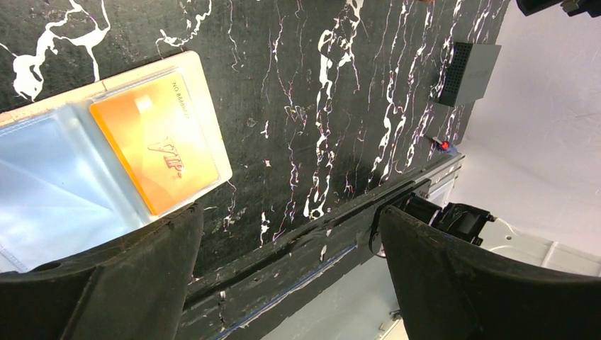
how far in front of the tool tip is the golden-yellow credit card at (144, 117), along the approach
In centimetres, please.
6.1
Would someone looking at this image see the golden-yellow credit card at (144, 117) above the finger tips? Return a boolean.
true
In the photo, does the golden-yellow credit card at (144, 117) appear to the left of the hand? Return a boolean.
true
